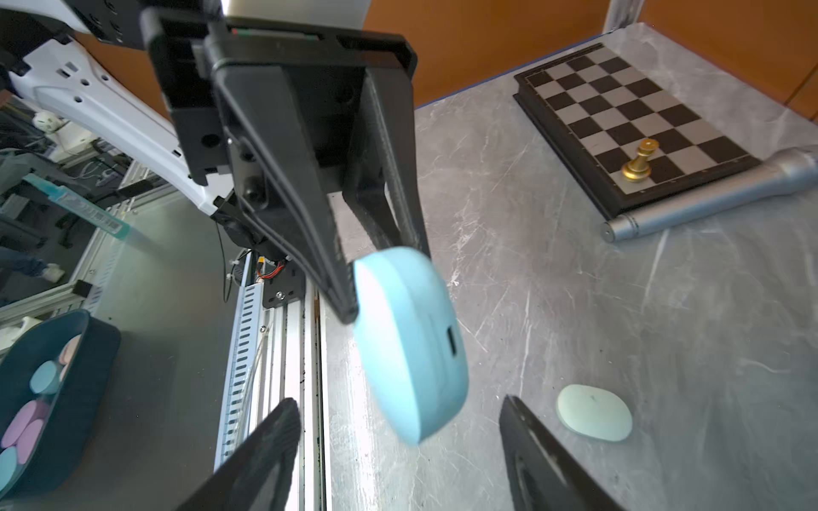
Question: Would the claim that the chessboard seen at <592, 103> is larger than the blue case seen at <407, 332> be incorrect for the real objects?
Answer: no

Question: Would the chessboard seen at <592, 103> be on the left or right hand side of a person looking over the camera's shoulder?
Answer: right

